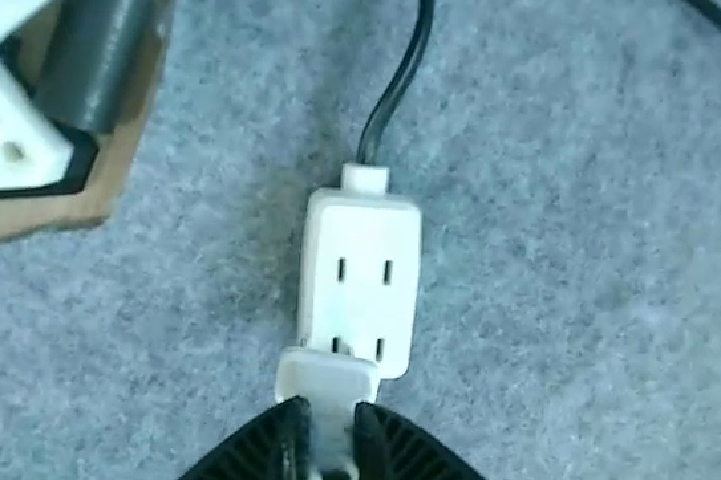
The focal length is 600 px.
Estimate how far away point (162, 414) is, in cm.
17.3
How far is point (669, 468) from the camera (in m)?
0.218
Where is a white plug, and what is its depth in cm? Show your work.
Position in the image: (360, 264)
Edges: (302, 264), (418, 277)
Size in pixels = √((418 − 302)² + (277 − 264)²) = 117 px
True size ≈ 2.9 cm
Depth = focal length × true size ÷ size in pixels = 600 × 2.9 ÷ 117 = 14.9 cm
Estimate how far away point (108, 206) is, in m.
0.153
